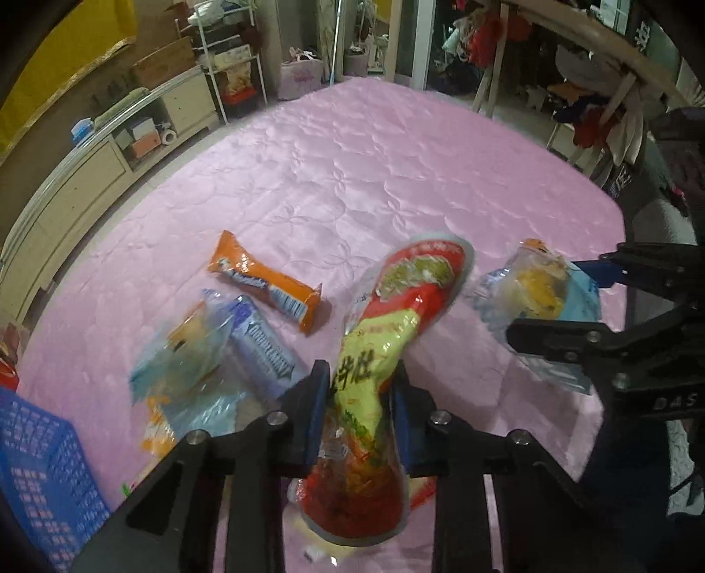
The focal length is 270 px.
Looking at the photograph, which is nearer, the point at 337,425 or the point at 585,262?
the point at 337,425

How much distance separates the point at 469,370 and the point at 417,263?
111 millimetres

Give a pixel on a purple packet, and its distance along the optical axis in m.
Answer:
(260, 348), 0.168 m

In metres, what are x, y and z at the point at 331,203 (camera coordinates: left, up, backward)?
(0.024, 0.089, -0.253)

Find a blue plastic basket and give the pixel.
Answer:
(40, 476)

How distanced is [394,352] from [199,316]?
0.110 meters

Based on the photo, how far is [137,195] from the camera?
941 millimetres

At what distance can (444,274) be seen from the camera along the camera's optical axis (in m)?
0.106

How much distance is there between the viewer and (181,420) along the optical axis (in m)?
0.124

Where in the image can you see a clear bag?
(185,357)

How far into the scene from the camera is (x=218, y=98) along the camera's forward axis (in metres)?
1.042

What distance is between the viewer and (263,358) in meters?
0.166

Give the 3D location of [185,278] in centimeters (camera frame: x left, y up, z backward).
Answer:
(15.9, 1.6, -21.7)

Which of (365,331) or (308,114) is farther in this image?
(308,114)

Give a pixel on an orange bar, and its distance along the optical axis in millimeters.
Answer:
(269, 282), 187 millimeters

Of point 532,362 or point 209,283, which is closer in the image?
point 532,362

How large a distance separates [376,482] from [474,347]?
0.445 ft

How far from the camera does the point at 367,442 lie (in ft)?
0.277

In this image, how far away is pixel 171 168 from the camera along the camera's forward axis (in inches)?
39.98

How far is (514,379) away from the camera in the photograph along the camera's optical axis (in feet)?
0.570

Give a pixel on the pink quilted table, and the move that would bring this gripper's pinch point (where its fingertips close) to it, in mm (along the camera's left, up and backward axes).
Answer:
[353, 176], offset (3, 162, -141)

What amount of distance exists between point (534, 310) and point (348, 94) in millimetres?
469
